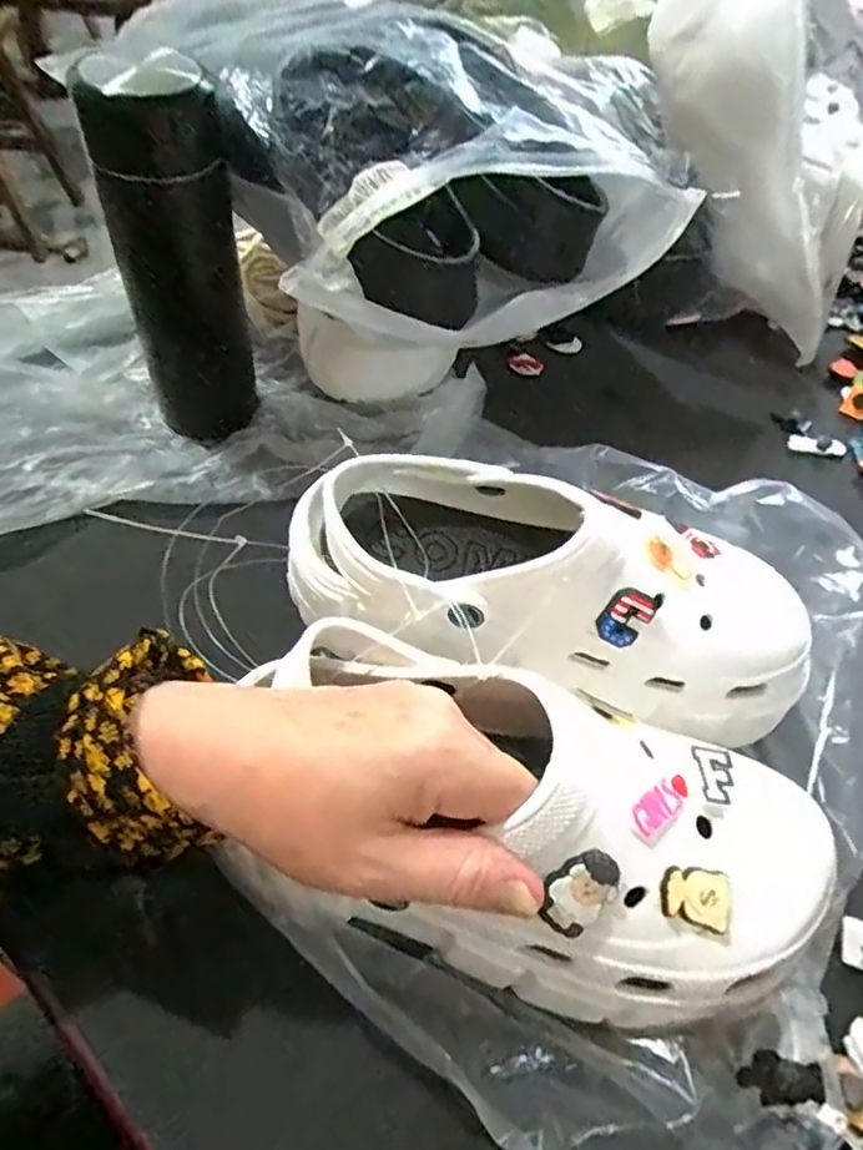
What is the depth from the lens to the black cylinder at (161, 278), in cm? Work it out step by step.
Edge pixels: (133, 92), (225, 441)
True size parallel to the image plane ≈ 20.0 cm
Size in pixels = √((225 − 133)² + (441 − 92)²) = 361 px
Focal length ≈ 700 px
Distance from the camera = focal length × true size ÷ size in pixels = 700 × 20.0 ÷ 361 = 38.8 cm
